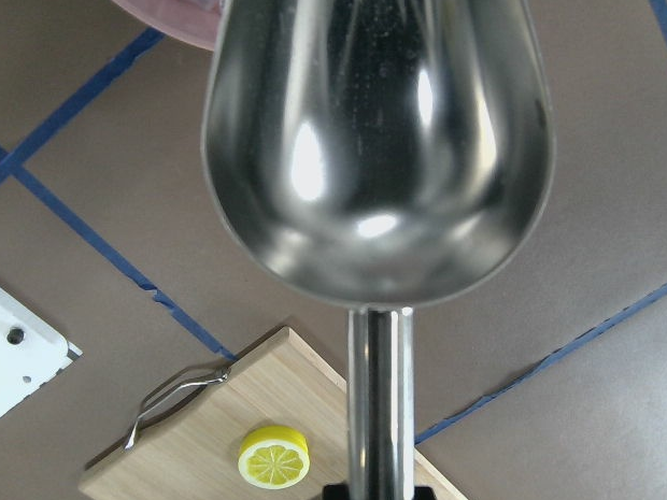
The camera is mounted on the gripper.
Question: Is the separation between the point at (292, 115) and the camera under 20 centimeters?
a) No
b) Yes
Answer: b

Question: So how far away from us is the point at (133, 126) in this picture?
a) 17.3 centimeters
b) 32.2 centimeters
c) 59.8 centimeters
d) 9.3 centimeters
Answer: b

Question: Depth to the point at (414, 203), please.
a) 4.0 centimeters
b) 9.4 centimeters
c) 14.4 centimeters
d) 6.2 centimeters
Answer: b

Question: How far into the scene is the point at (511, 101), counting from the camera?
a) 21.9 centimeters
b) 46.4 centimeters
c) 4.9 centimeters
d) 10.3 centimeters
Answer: d

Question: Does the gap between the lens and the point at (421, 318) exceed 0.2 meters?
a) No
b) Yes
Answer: b

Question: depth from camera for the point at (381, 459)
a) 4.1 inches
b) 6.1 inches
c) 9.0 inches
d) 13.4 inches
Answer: a

